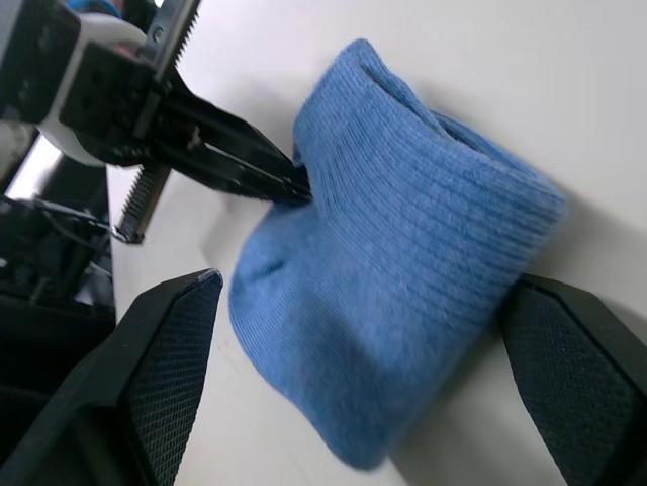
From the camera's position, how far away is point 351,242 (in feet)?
0.348

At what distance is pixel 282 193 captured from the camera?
15.8cm

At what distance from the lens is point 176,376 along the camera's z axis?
73 millimetres

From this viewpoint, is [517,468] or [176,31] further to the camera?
[176,31]

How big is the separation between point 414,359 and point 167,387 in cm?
5.1

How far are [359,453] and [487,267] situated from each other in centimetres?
5.2

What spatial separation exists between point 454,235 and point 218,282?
2.43 inches

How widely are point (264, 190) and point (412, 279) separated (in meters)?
0.089

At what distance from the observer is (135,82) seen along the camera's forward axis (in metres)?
0.145

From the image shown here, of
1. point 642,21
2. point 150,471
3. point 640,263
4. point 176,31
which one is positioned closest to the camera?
point 150,471

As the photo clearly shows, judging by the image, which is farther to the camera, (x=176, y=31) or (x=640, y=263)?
(x=176, y=31)

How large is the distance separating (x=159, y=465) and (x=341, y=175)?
0.079 meters

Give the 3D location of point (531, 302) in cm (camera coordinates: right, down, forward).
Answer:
(4.2, 1.2, 7.9)

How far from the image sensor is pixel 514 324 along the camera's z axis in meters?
0.085

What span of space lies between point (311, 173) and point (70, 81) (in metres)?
0.094

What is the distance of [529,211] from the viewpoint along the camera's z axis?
0.250 ft

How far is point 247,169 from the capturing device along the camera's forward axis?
0.159 m

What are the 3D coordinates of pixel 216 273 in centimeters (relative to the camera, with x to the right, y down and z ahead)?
(-2.8, 0.8, 10.3)

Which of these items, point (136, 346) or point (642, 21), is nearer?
point (136, 346)

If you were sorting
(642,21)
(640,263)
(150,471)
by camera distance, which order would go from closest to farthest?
(150,471) → (640,263) → (642,21)

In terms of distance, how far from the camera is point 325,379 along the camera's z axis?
0.323 feet

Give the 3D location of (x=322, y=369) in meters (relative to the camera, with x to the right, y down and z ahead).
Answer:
(0.000, 0.032, 0.100)

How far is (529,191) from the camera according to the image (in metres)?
0.076
